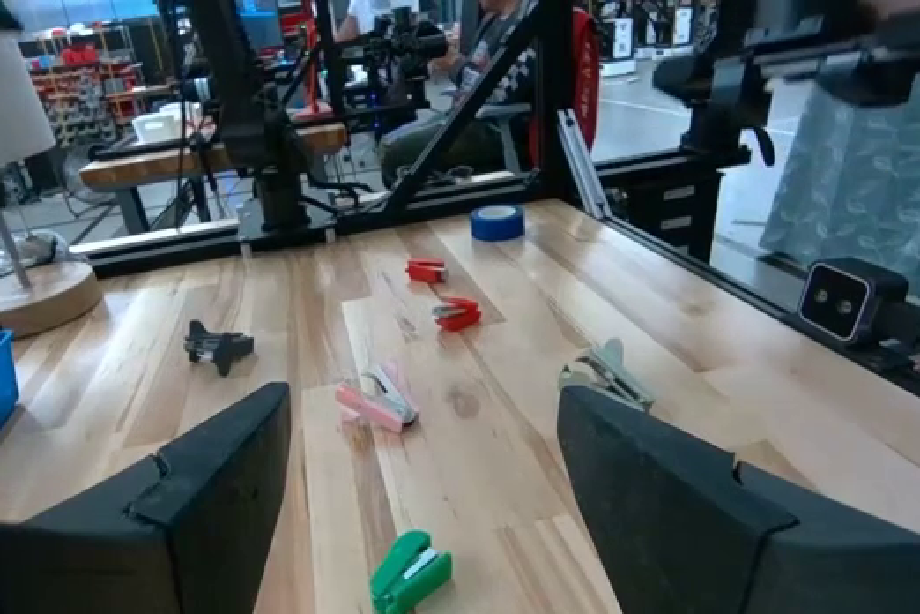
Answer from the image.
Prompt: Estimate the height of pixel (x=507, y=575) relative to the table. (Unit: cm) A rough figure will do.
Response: It's 0 centimetres up.

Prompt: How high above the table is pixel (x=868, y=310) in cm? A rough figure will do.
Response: It's 3 centimetres up.

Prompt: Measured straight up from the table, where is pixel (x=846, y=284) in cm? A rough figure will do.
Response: Its height is 4 centimetres.

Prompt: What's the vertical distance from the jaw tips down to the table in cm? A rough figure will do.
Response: The tips are 17 centimetres up.

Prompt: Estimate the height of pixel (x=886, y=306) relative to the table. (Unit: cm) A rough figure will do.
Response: It's 3 centimetres up.

